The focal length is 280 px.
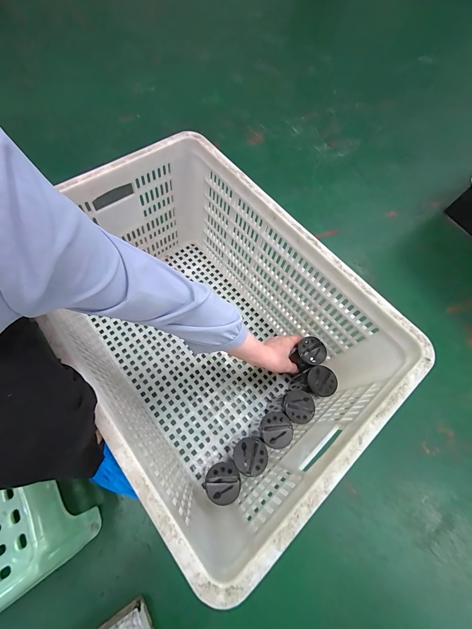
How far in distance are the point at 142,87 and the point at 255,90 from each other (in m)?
0.644

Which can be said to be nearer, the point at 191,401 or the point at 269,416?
the point at 269,416

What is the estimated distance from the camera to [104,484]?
57.4cm

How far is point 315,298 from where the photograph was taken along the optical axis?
0.569 meters

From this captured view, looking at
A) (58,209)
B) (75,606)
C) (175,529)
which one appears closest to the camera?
(58,209)

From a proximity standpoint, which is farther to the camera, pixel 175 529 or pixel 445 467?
pixel 445 467

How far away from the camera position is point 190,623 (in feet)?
1.812

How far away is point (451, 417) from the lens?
727 millimetres

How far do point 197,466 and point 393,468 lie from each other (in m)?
0.443

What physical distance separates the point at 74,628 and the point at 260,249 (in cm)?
79.2

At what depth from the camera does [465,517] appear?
0.645m

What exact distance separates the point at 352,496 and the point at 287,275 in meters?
0.502

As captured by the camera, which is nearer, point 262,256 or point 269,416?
point 269,416

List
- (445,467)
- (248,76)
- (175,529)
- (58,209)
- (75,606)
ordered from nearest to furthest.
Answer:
(58,209) → (175,529) → (75,606) → (445,467) → (248,76)

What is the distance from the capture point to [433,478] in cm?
66.9

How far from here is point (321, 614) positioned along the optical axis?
0.560 meters

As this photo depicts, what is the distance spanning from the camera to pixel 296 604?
0.569 metres

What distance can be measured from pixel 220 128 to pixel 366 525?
1.478 meters

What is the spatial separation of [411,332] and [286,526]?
0.307m

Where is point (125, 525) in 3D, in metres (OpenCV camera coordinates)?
(-0.229, 0.430, 0.600)

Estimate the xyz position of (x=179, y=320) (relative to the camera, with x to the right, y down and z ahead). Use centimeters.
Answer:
(-8.5, 0.7, 40.7)

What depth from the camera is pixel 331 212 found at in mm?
991

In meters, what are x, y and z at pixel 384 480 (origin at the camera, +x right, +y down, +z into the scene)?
(0.328, 0.364, 0.667)
